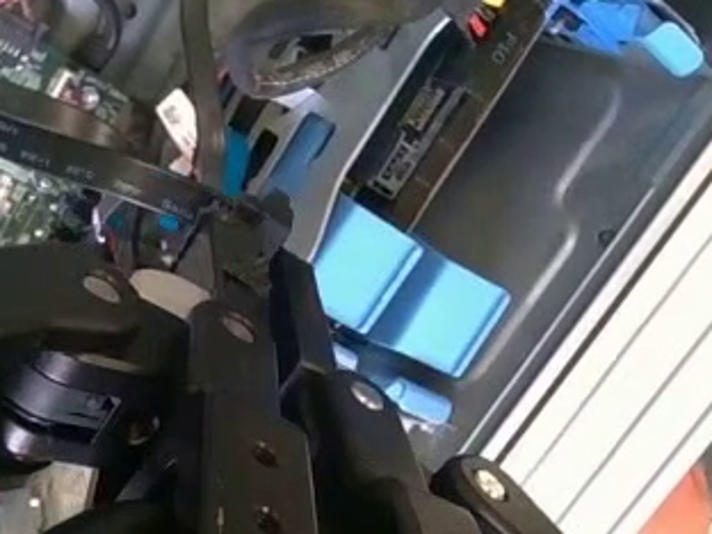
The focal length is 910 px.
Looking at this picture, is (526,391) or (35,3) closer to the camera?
(526,391)

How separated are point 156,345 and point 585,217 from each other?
0.560 ft

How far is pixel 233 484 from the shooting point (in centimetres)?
8.4

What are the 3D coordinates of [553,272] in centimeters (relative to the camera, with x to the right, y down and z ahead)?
(5.2, 0.2, 25.4)

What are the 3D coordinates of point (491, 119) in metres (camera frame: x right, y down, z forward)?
(0.043, -0.047, 0.305)

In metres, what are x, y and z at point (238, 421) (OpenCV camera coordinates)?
(-0.013, 0.016, 0.095)

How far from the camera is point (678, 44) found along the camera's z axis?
8.82 inches

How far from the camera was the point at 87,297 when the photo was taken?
0.343 feet

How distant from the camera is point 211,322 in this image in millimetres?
117

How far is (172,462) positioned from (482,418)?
0.16 meters

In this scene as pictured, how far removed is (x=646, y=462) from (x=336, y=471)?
45.7 cm

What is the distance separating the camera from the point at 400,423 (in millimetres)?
121

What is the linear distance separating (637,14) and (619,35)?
0.02 metres

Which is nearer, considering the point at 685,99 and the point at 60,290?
the point at 60,290

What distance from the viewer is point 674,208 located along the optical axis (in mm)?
233

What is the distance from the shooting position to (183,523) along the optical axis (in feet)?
0.27

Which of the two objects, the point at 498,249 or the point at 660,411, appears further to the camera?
the point at 660,411

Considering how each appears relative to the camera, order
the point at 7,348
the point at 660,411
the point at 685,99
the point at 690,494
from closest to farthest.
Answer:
the point at 7,348 < the point at 685,99 < the point at 660,411 < the point at 690,494

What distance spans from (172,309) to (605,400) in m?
0.41

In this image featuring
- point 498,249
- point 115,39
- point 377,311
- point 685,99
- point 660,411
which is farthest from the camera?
point 660,411

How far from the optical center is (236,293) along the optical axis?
13.6 centimetres

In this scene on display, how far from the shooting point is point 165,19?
1.063ft

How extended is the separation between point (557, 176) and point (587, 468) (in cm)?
28.4
